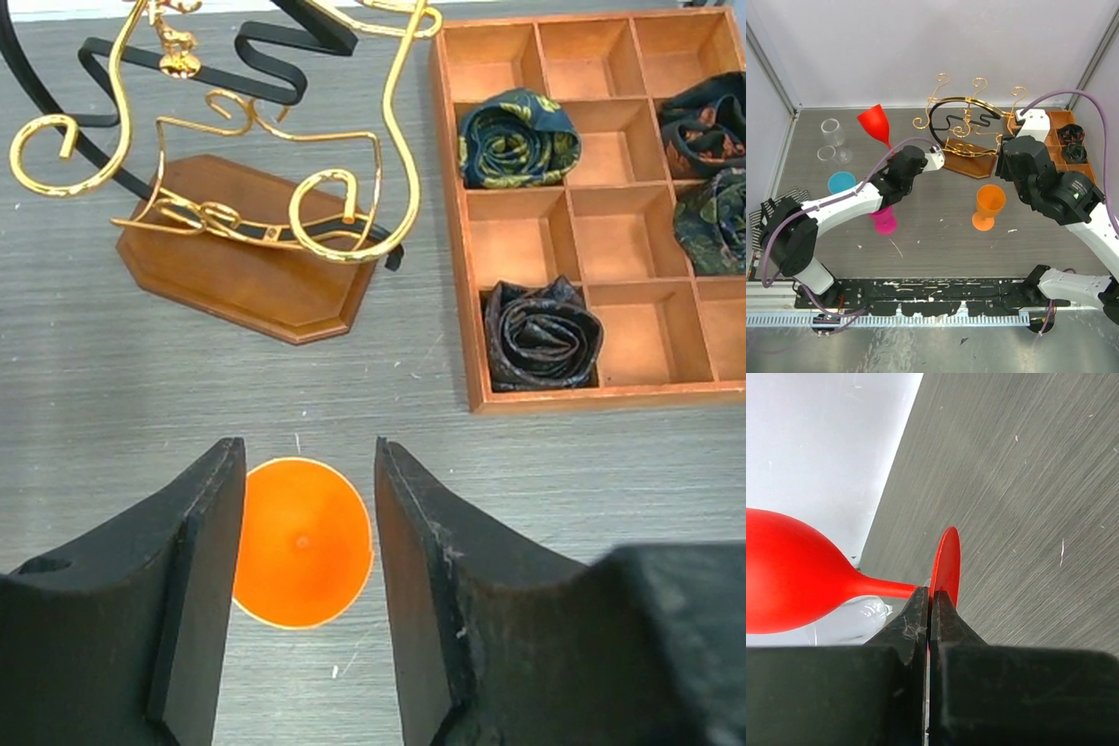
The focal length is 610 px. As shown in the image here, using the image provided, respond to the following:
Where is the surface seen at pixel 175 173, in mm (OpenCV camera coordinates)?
(-177, -179, 534)

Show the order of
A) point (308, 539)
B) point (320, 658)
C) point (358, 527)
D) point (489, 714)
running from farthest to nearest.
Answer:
point (320, 658), point (308, 539), point (358, 527), point (489, 714)

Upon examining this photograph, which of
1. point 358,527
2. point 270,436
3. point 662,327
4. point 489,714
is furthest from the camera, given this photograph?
point 662,327

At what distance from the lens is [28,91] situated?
0.392 meters

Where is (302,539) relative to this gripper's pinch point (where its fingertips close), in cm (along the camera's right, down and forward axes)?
(-3.1, 9.1, 25.1)

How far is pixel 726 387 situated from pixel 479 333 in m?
0.183

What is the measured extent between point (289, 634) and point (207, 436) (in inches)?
6.47

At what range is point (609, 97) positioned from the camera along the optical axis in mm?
536

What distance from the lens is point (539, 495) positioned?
485mm

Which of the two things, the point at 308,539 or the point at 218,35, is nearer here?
the point at 308,539

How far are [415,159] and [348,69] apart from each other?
117mm

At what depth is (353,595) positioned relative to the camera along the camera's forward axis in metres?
0.302

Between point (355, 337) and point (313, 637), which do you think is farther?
point (355, 337)

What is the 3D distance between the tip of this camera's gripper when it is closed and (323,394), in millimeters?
349

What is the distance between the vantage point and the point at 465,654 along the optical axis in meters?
0.062

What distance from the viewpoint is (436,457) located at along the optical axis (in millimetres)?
488

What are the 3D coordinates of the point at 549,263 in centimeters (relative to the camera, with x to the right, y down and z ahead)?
(14.9, -9.3, 53.5)

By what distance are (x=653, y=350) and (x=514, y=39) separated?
0.998 feet

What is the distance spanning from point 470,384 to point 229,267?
0.221 meters

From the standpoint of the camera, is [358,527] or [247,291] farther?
[247,291]

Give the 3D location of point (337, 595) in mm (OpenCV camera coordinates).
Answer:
(-18, 117, 317)

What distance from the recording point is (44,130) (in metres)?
0.551

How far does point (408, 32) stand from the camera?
263mm

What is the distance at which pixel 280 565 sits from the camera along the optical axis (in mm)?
362

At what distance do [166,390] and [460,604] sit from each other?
18.22 inches

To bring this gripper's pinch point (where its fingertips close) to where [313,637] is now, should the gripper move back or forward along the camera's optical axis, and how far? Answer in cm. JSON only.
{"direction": "forward", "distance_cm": 29.7}

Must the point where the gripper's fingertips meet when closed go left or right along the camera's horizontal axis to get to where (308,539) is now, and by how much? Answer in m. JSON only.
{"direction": "left", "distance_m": 0.026}
